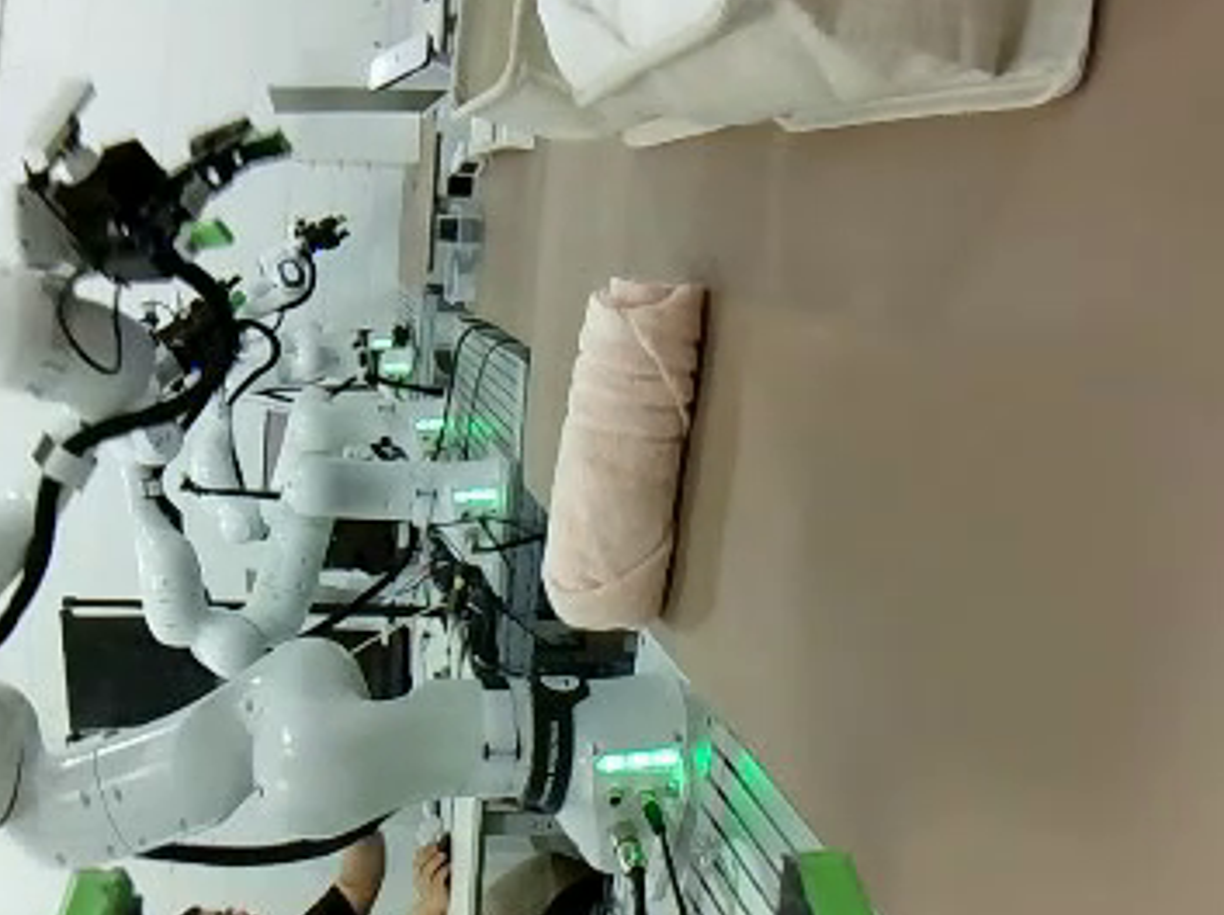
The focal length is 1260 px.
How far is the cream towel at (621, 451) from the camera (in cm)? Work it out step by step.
Actual span ≈ 21.1 cm
Opposite edges: (596, 627), (645, 284)
Span in pixels = √((645 - 596)² + (627 - 284)²) = 346 px
Depth = focal length · actual span / span in pixels = 1260 · 21.1 / 346 = 76.8 cm
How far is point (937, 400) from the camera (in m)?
0.463
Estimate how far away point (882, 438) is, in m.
0.510
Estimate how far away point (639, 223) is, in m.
0.890
